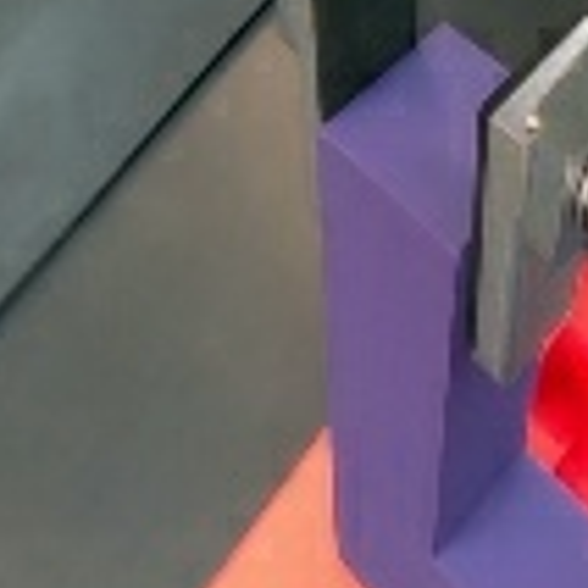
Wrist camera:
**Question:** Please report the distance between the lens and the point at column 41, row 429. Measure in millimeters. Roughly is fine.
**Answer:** 514 millimeters

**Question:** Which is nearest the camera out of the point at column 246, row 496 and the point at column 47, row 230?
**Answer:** The point at column 246, row 496

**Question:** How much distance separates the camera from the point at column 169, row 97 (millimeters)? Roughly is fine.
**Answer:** 581 millimeters

